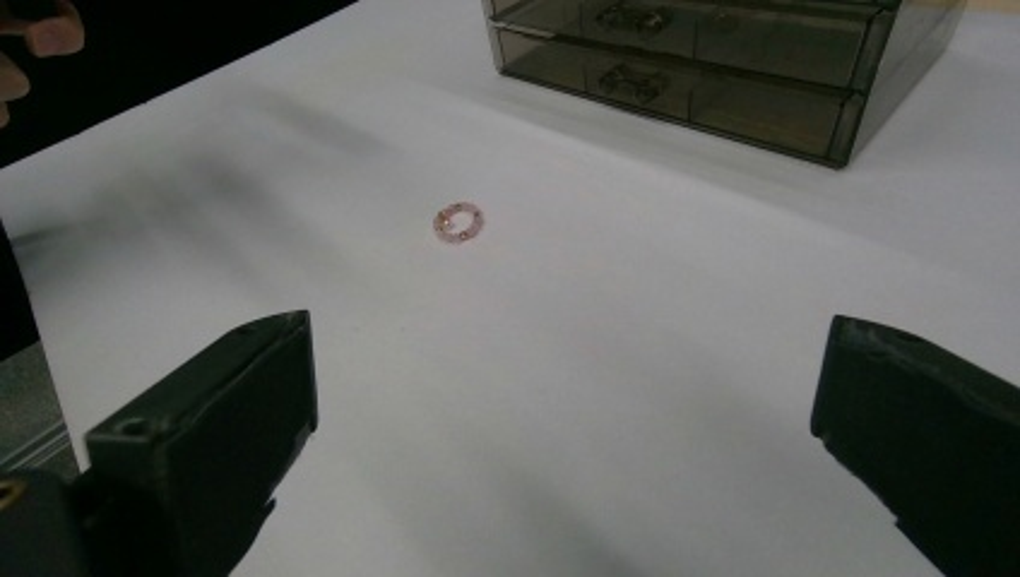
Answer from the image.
> Could you tell me whether the drawer near (795, 116) would fit into a gap 2 cm wide? Yes or no?
No.
